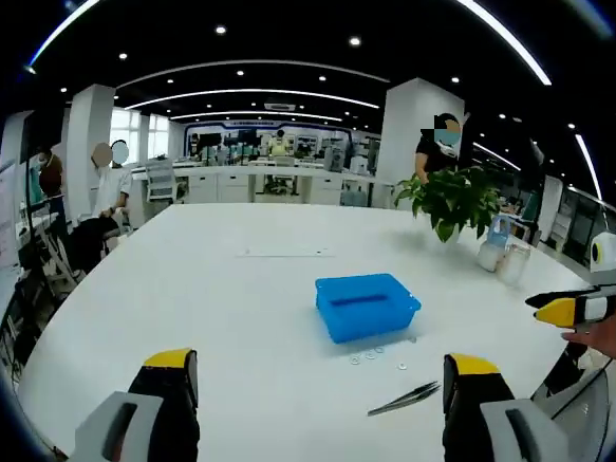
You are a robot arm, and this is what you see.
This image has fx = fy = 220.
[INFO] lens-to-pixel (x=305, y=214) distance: 99.8cm
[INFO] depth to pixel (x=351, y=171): 360.5cm
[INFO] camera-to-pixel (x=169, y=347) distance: 26.7cm
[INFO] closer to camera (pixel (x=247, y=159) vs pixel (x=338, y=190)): Pixel (x=338, y=190)
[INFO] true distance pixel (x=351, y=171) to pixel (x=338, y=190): 97.0cm
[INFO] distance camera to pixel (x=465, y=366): 6.7cm
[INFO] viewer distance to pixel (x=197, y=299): 38.9cm
